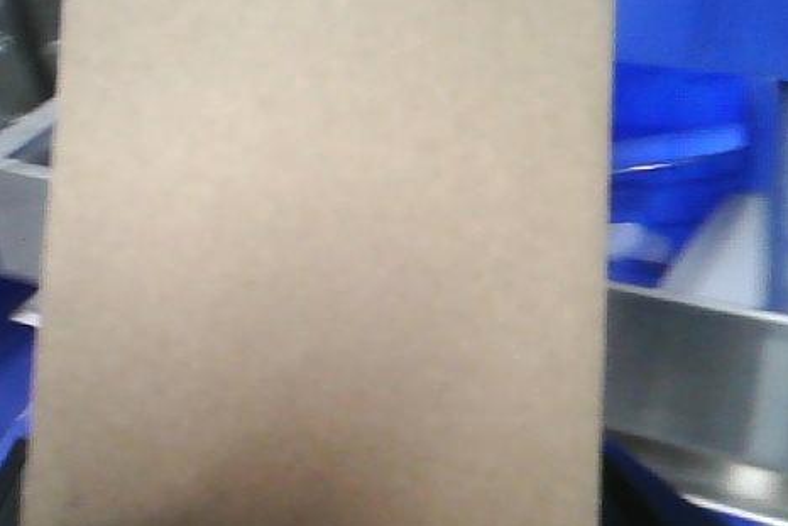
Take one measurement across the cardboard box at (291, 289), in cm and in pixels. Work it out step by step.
True size ≈ 5.5 cm
Opposite edges: (45, 282), (604, 299)
Apparent size = √((604 - 45)² + (299 - 282)²) = 559 px
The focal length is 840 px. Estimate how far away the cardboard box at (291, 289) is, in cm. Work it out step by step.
Distance from the camera = focal length · true size / apparent size = 840 · 5.5 / 559 = 8.3 cm
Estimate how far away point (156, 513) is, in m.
0.08
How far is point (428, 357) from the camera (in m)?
0.08
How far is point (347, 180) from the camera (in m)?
0.08
